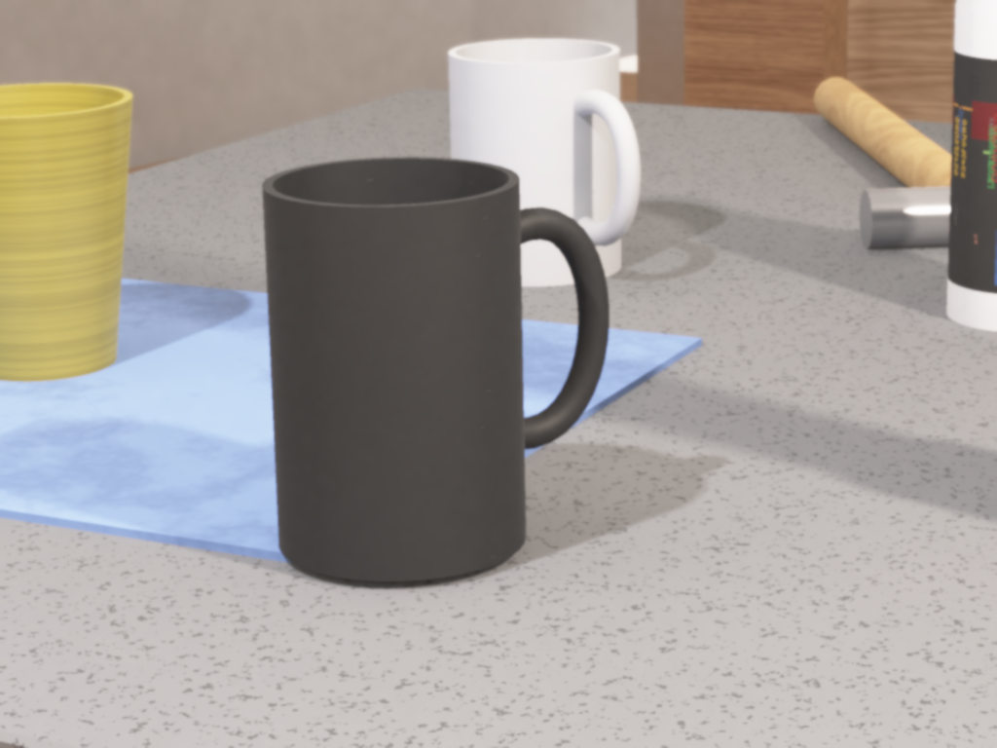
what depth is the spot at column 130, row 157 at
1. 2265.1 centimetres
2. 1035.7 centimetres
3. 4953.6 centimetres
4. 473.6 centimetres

4

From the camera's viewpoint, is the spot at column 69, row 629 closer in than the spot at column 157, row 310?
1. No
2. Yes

2

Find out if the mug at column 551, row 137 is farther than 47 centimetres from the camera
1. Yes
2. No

1

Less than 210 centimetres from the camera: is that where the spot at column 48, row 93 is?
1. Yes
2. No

1

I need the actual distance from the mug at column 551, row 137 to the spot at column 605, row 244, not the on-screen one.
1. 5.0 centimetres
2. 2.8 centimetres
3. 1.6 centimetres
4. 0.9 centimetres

1

